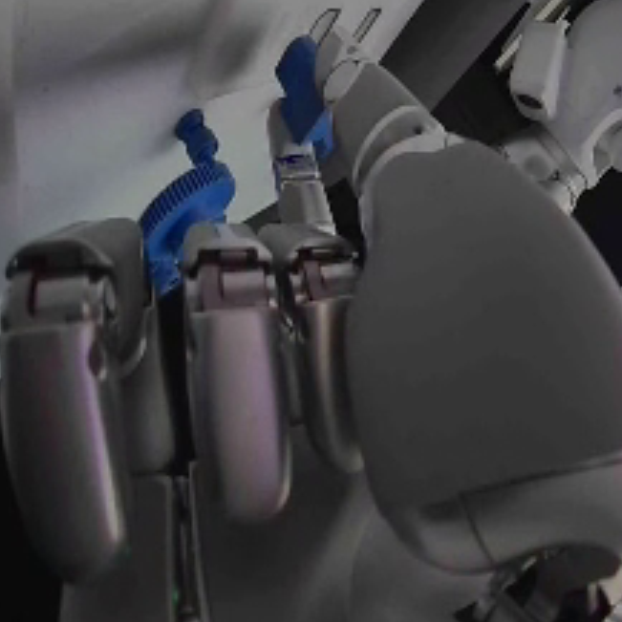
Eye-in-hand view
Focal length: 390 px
Q1. Less than 0.42 m between the lens and the surface at (402, 30)?
Options: No | Yes
A1. Yes

Q2. Which has the larger distance to the camera, the surface at (577, 136) or the surface at (176, 93)?
Options: the surface at (577, 136) | the surface at (176, 93)
A2. the surface at (577, 136)

Q3. How far does the surface at (141, 176) lie from the point of view of this shot?
Options: 0.16 m | 0.28 m
A3. 0.16 m

Q4. the depth at the surface at (419, 73)?
Options: 0.18 m | 0.37 m
A4. 0.37 m

Q5. In this picture, how far from the camera is the surface at (597, 101)?
Options: 0.40 m | 0.09 m | 0.04 m | 0.19 m
A5. 0.19 m

